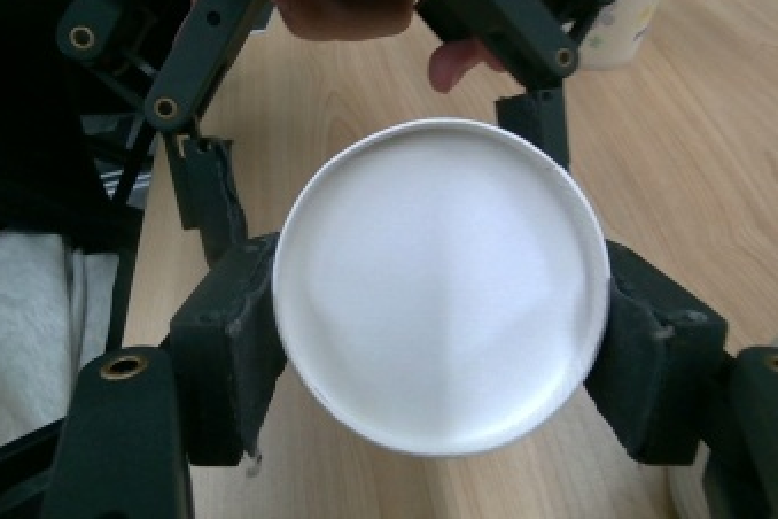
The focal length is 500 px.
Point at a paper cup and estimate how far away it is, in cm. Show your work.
Pixel: (441, 272)
Opposite edges: (274, 288), (607, 288)
Span in pixels = 607 − 274 = 333 px
Real span ≈ 5.1 cm
Depth = focal length × real span ÷ span in pixels = 500 × 5.1 ÷ 333 = 7.7 cm
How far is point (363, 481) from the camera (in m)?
0.20
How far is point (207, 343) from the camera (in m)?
0.07
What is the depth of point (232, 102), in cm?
35.8
